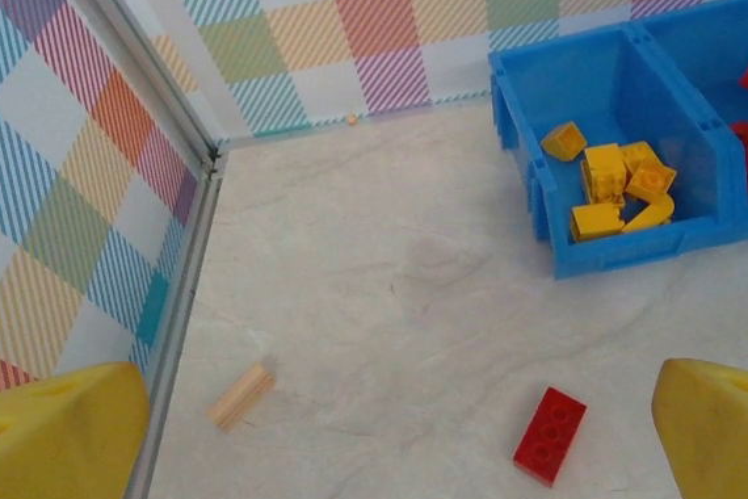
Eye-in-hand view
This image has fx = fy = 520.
**Suppose a robot must pull the small red studded plastic brick at x=546, y=443, not push it, so it lines up with the image centre. Which side of the small red studded plastic brick at x=546, y=443 should the gripper hold, left or right? Return JSON.**
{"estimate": "left"}

**Which way does the small red studded plastic brick at x=546, y=443 slide in the picture if it's pulled toward the small tan wooden block at x=236, y=402, right or left? Return JSON.**
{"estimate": "left"}

